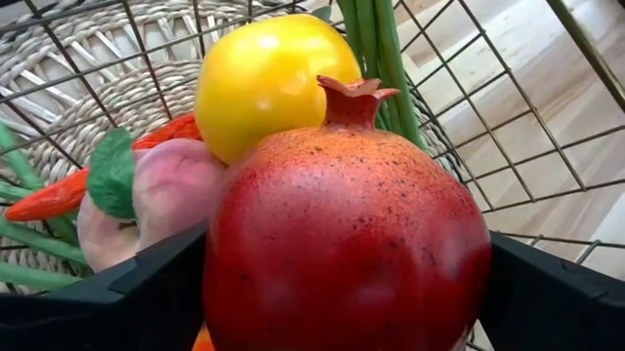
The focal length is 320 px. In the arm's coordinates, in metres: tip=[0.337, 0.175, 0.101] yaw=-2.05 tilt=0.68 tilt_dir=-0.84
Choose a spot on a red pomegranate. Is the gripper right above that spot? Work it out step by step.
Red pomegranate: at (341, 234)
Where the gripper would land: (343, 233)
Offset right in the picture ~ -0.016 m
Offset up in the picture ~ -0.005 m
Picture right, in the arm's axes = (cos(yaw), sin(yaw)) = (cos(-2.05), sin(-2.05)) = (-0.461, -0.887)
Picture up, in the arm's axes = (-sin(yaw), cos(yaw)) = (0.887, -0.461)
Move = offset right * picture right + offset up * picture up = -0.016 * (-0.461, -0.887) + (-0.005) * (0.887, -0.461) = (0.003, 0.016) m
Target = tip + move = (0.337, 0.175) + (0.003, 0.016) = (0.340, 0.191) m
Length of the move = sqrt(0.003**2 + 0.016**2) = 0.016 m
Lined up (within 0.02 m)? 0.016 < 0.02, so yes
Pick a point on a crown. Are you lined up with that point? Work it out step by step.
Crown: at (353, 97)
Where the gripper would land: (343, 233)
Offset right in the picture ~ -0.009 m (as if seen from straight overhead; perspective puts the point's pixel right of the landing spot)
Offset up in the picture ~ 0.033 m
Picture right, in the arm's axes = (cos(yaw), sin(yaw)) = (cos(-2.05), sin(-2.05)) = (-0.461, -0.887)
Picture up, in the arm's axes = (-sin(yaw), cos(yaw)) = (0.887, -0.461)
Move = offset right * picture right + offset up * picture up = -0.009 * (-0.461, -0.887) + 0.033 * (0.887, -0.461) = (0.033, -0.007) m
Target = tip + move = (0.337, 0.175) + (0.033, -0.007) = (0.370, 0.168) m
Length of the move = sqrt(0.033**2 + (-0.007)**2) = 0.034 m
Lined up (within 0.02 m)? 0.034 >= 0.02, so no
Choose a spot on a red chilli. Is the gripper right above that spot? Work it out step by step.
Red chilli: at (59, 195)
Where the gripper would land: (343, 233)
Offset right in the picture ~ -0.124 m
Offset up in the picture ~ 0.024 m
Picture right, in the arm's axes = (cos(yaw), sin(yaw)) = (cos(-2.05), sin(-2.05)) = (-0.461, -0.887)
Picture up, in the arm's axes = (-sin(yaw), cos(yaw)) = (0.887, -0.461)
Move = offset right * picture right + offset up * picture up = -0.124 * (-0.461, -0.887) + 0.024 * (0.887, -0.461) = (0.078, 0.099) m
Target = tip + move = (0.337, 0.175) + (0.078, 0.099) = (0.415, 0.274) m
Length of the move = sqrt(0.078**2 + 0.099**2) = 0.126 m
Lined up (within 0.02 m)? 0.126 >= 0.02, so no
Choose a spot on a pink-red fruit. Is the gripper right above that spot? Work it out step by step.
Pink-red fruit: at (176, 190)
Where the gripper would land: (343, 233)
Offset right in the picture ~ -0.060 m
Offset up in the picture ~ 0.017 m
Picture right, in the arm's axes = (cos(yaw), sin(yaw)) = (cos(-2.05), sin(-2.05)) = (-0.461, -0.887)
Picture up, in the arm's axes = (-sin(yaw), cos(yaw)) = (0.887, -0.461)
Move = offset right * picture right + offset up * picture up = -0.060 * (-0.461, -0.887) + 0.017 * (0.887, -0.461) = (0.043, 0.045) m
Target = tip + move = (0.337, 0.175) + (0.043, 0.045) = (0.380, 0.220) m
Length of the move = sqrt(0.043**2 + 0.045**2) = 0.062 m
Lined up (within 0.02 m)? 0.062 >= 0.02, so no
